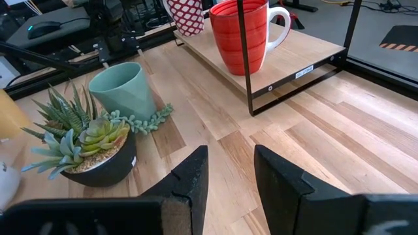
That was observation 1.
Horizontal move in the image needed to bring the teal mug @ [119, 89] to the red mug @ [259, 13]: right.
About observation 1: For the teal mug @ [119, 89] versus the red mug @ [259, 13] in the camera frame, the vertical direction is down.
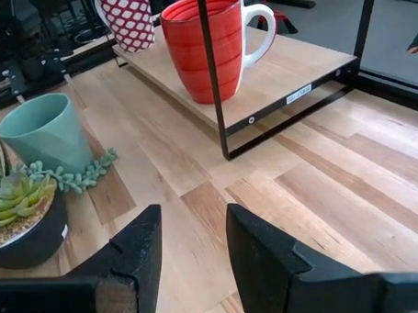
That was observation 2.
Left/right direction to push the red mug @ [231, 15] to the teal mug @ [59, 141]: left.
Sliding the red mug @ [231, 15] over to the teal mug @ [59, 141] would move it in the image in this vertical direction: down.
